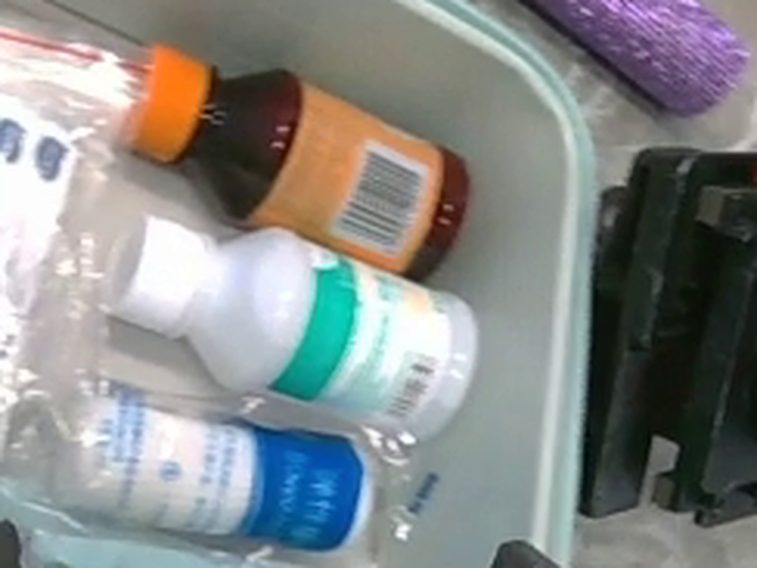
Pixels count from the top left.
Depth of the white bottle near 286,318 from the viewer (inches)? 12.5 in
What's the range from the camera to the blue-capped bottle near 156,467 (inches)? 12.0 in
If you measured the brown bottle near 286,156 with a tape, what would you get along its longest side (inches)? 3.9 in
